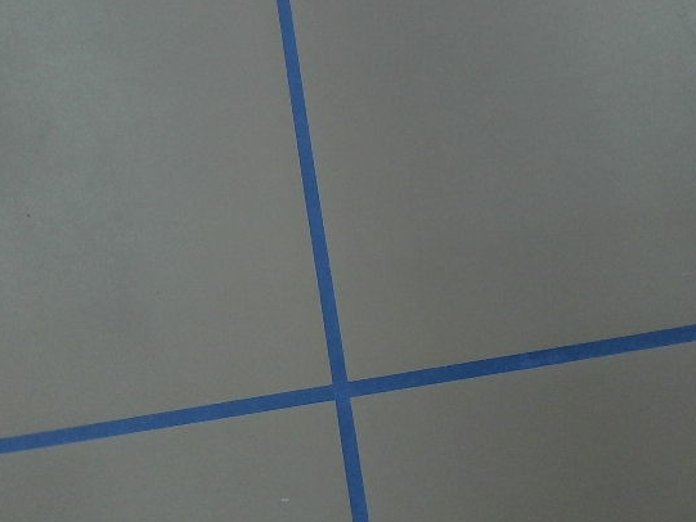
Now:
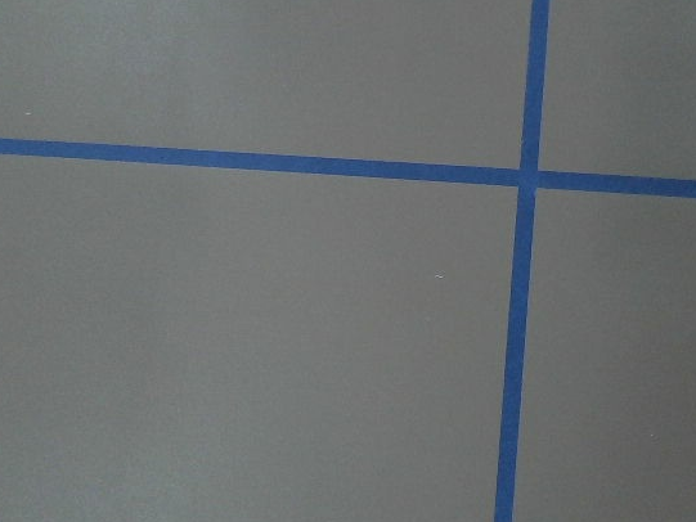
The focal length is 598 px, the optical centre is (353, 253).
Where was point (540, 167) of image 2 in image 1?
[350, 378]
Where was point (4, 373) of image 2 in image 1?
out of view
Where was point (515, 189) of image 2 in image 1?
[332, 403]
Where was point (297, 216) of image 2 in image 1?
[150, 472]
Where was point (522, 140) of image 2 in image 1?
[330, 358]
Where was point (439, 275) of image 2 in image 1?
[284, 498]
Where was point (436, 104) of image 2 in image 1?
[252, 343]
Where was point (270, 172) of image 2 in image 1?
[120, 437]
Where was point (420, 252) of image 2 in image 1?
[263, 480]
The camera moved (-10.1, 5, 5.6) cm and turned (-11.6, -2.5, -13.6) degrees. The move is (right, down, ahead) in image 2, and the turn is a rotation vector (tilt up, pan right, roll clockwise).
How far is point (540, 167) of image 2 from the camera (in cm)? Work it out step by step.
Same point in image 1: (350, 378)
Lens distortion: small
Without the rotation = (350, 378) rotated by (11.6, 2.5, 13.6) degrees = (361, 255)
Disparity in x = 361 − 540 = -179 px
Pixels from centre = 361 − 353 = 8 px
Depth = (focal length × move right − pixels from centre × move ahead) / disparity = (598 × (-10.1) − 8 × 5.6) / (-179) = (-6039.8 − 44.8) / (-179) = -6084.6 / (-179) = 34.0 cm
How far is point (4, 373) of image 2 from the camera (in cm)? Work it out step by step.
Same point in image 1: out of view, so can't triangulate
Estimated depth ≈ 37.1 cm
